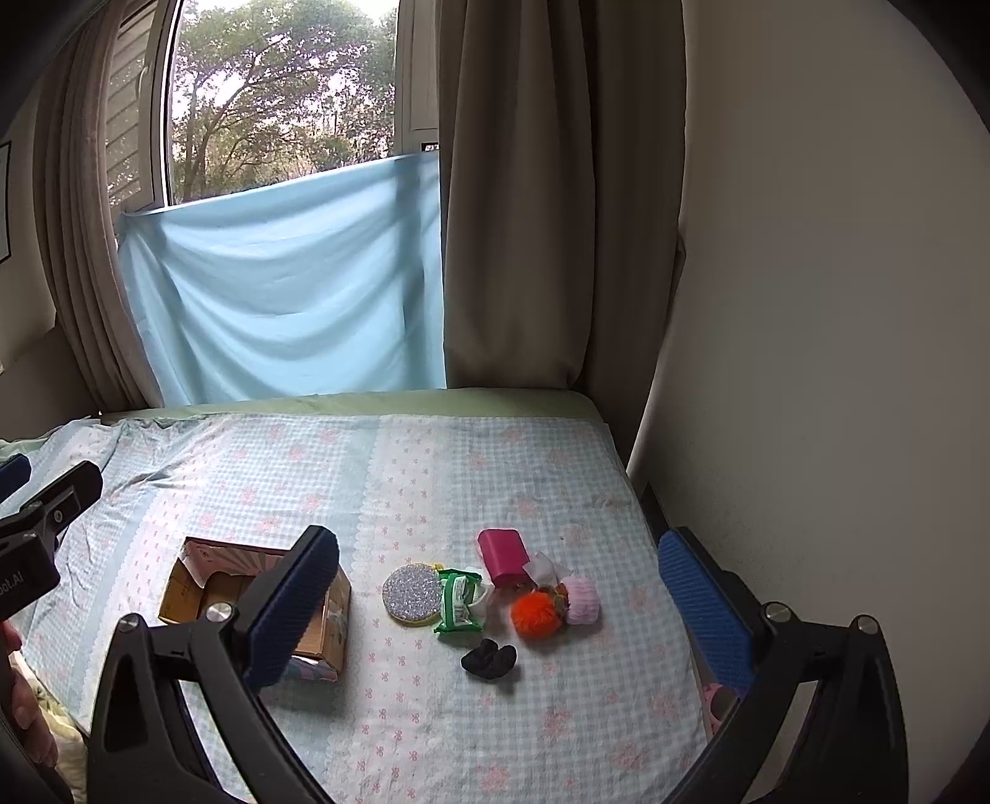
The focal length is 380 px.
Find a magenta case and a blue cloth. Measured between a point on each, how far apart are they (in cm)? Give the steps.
Magenta case: pixel (505, 555), depth: about 58.7 cm
Blue cloth: pixel (285, 279), depth: about 99.0 cm
Difference in the image plane: about 94.3 cm
Depth difference = 99.0 - 58.7 = 40.3 cm
Distance = sqrt(difference in the image plane^2 + depth difference^2) = sqrt(94.3^2 + 40.3^2) = 102.6 cm
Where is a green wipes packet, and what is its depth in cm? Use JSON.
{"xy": [460, 602], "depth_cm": 51.0}
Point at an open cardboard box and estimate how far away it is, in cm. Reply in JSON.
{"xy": [198, 588], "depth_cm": 48.5}
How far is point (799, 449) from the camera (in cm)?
45.4
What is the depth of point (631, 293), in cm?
84.4
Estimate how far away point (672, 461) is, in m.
0.87
